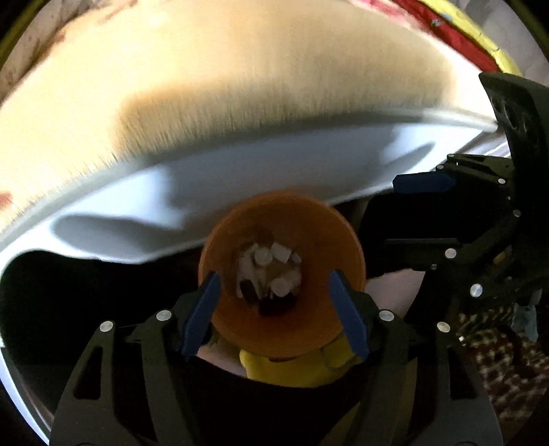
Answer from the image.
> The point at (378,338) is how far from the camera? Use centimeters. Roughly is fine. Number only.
7
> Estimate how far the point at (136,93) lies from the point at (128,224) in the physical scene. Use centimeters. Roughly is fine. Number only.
19
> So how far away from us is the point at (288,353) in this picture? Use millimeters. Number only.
248
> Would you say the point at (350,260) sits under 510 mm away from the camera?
yep
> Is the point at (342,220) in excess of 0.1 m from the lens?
yep
